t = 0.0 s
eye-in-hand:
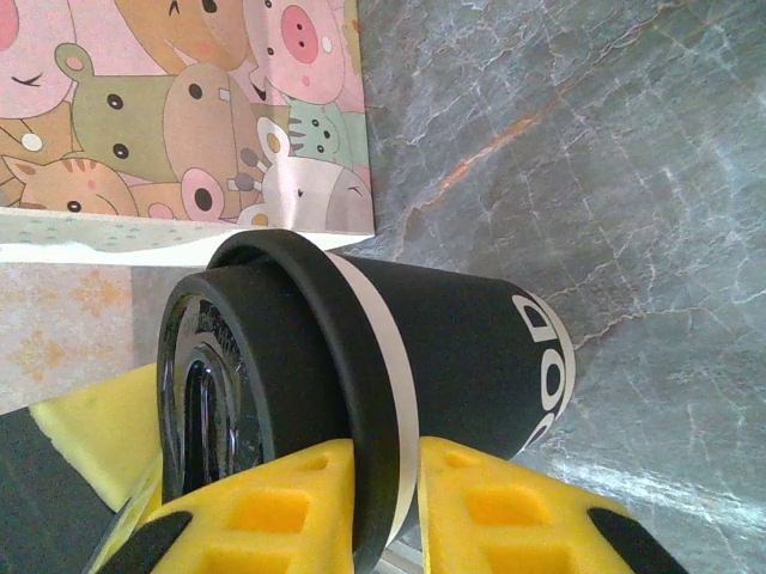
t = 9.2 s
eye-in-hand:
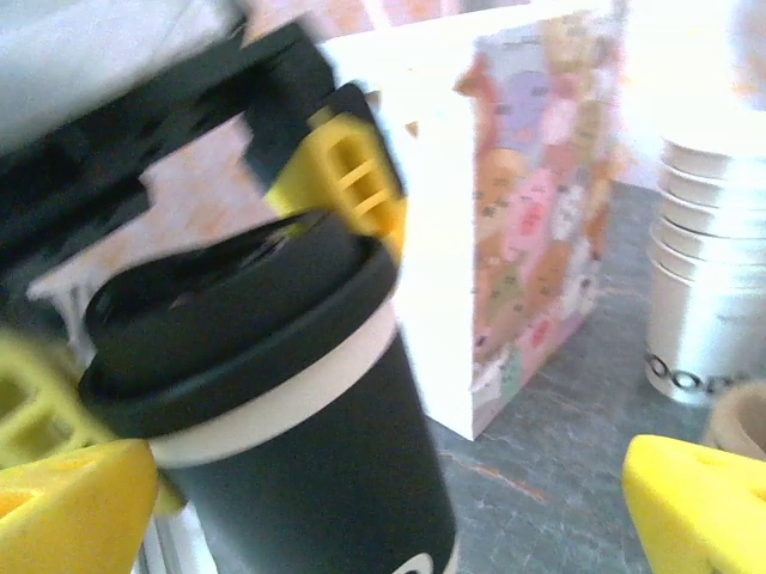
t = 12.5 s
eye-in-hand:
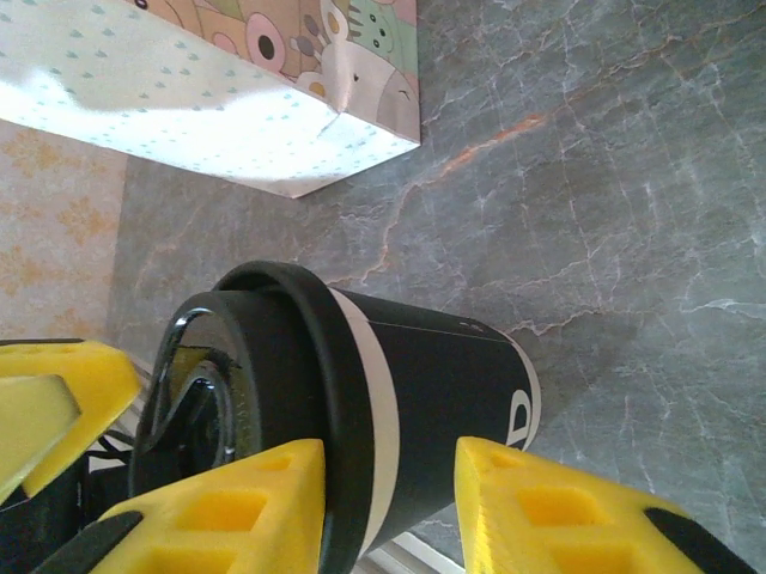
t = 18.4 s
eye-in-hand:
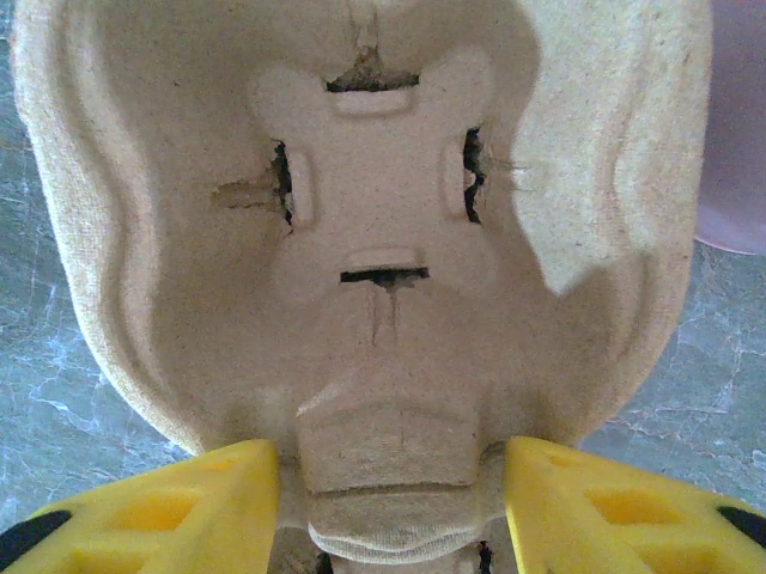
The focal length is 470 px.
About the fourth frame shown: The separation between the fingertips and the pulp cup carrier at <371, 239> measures 5.1 cm.
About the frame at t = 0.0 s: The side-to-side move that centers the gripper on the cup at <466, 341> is 1.9 cm right.
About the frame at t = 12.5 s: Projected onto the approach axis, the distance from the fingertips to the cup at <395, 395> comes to 1.7 cm.
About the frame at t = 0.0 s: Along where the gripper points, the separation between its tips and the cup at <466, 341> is 2.8 cm.
